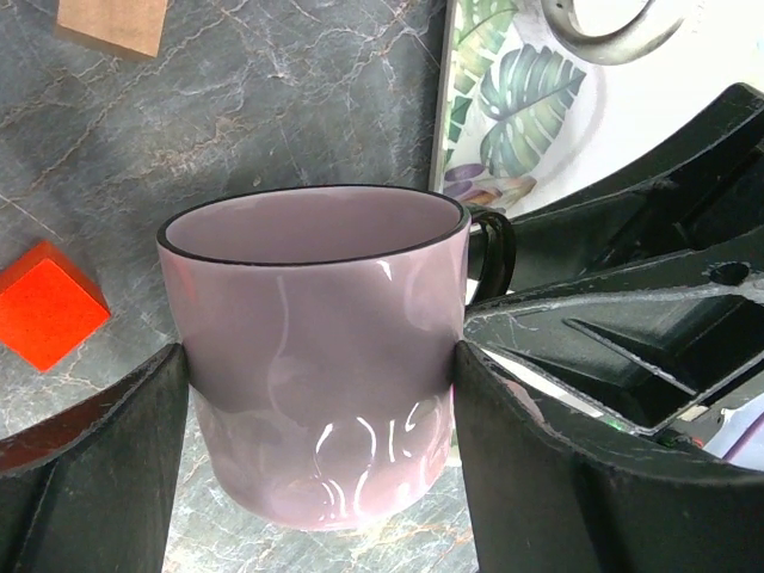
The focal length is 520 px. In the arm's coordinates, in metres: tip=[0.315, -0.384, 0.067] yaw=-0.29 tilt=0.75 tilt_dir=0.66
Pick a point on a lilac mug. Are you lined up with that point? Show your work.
Lilac mug: at (320, 275)
Spot straight below the gripper: (321, 352)
Offset right in the image ≈ -0.014 m
Offset up in the image ≈ 0.031 m
Image right, in the arm's axes = (cos(yaw), sin(yaw)) = (cos(-0.29), sin(-0.29)) = (0.958, -0.286)
Image up, in the arm's axes = (-sin(yaw), cos(yaw)) = (0.286, 0.958)
Move = offset right × image right + offset up × image up = -0.014 × (0.958, -0.286) + 0.031 × (0.286, 0.958) = (-0.005, 0.034) m
Target = tip + move = (0.315, -0.384) + (-0.005, 0.034) = (0.310, -0.350) m
Distance to move = √((-0.005)² + 0.034²) = 0.034 m
Lined up (within 0.02 m)? 0.034 ≥ 0.02, so no
